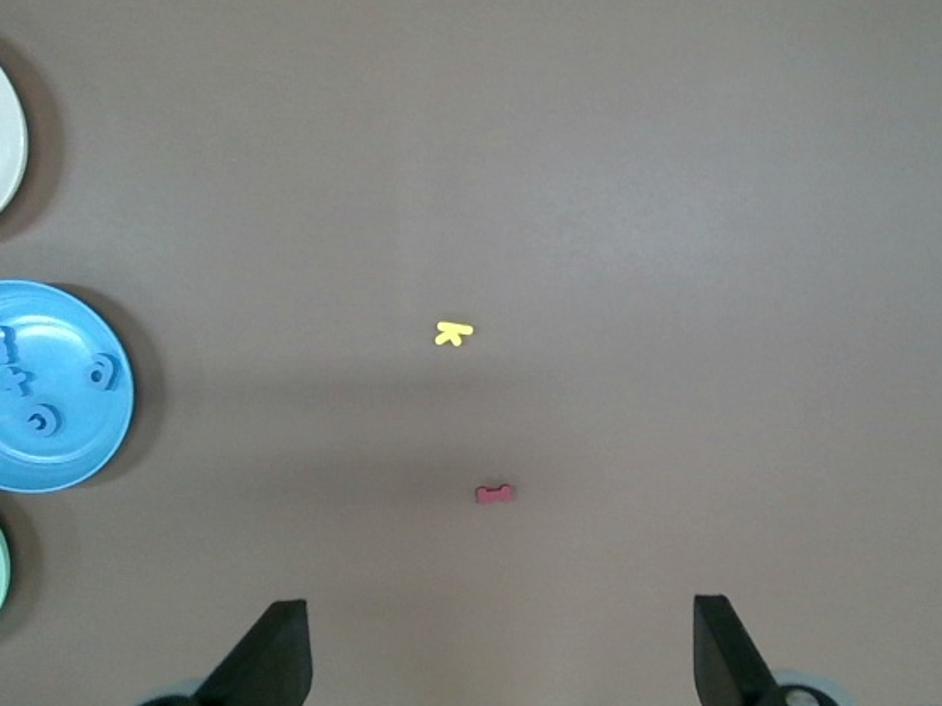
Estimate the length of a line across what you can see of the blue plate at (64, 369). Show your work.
Actual span ~ 18.1 cm
Edges: (67, 293), (67, 487)
Span in the image = 487 - 293 = 194 px
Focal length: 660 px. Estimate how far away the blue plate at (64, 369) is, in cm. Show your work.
Distance = focal length * actual span / span in the image = 660 * 18.1 / 194 = 61.6 cm
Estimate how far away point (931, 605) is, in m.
0.667
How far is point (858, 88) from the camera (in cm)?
59.8
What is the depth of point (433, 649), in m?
0.662
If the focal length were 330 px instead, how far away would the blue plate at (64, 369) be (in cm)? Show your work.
Distance = focal length * actual span / span in the image = 330 * 18.1 / 194 = 30.8 cm
